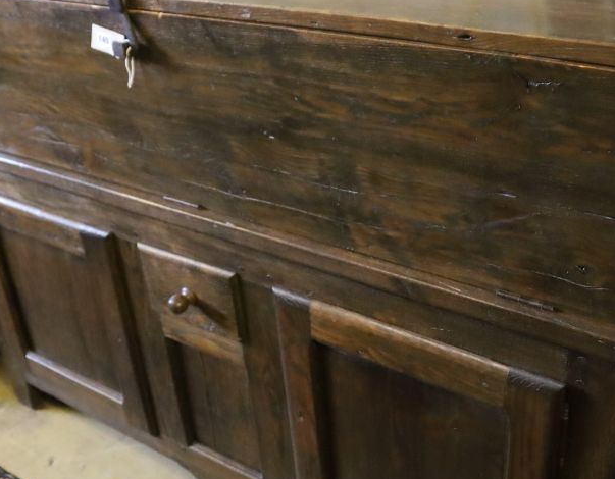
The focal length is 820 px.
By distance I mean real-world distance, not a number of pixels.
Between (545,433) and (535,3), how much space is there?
53 centimetres

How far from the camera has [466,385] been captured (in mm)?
1084

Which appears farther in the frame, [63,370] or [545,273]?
[63,370]

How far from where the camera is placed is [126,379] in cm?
161

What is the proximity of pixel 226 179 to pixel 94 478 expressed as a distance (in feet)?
2.92

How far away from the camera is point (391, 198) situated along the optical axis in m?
1.04

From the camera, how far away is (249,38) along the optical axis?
1043 millimetres

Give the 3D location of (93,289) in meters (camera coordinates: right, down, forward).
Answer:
(-0.40, 0.10, 1.55)

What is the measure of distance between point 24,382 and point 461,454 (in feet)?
3.83

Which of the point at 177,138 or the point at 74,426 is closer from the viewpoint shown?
the point at 177,138

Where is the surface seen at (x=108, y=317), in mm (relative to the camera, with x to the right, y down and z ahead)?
(-375, 148, 1550)

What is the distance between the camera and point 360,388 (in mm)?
1230

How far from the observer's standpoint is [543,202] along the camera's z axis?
918 millimetres

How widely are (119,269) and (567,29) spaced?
0.92 meters

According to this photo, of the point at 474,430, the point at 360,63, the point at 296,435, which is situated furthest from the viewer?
the point at 296,435

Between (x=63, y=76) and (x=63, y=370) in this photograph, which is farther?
(x=63, y=370)

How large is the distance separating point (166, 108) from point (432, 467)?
2.17ft

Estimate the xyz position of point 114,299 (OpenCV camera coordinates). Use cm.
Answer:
(-35, 11, 150)

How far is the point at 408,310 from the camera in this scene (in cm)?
111

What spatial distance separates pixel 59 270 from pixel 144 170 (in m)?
0.40

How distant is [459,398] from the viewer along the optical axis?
112 centimetres

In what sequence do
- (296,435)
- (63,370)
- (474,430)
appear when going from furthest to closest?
(63,370) → (296,435) → (474,430)

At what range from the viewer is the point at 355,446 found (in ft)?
4.27
